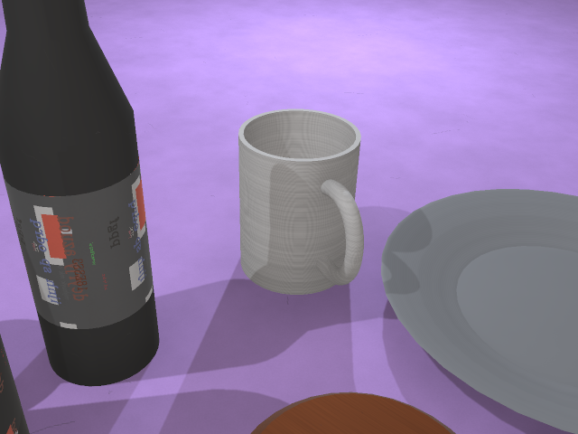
The distance of the spot at (73, 117) from the mug @ (299, 201) is about 14.3 cm.
Of the spot at (90, 67) and the spot at (416, 297), the shallower in depth is the spot at (90, 67).
Seen from the camera, the mug @ (299, 201) lies at a depth of 35.6 cm.
Measured from the camera, the closer of the spot at (287, 212) and the spot at (17, 149) is the spot at (17, 149).
The photo places the spot at (73, 117) at a depth of 25.2 cm.
From the camera's viewpoint, the farther of the spot at (534, 232) and the spot at (264, 199) is the spot at (534, 232).
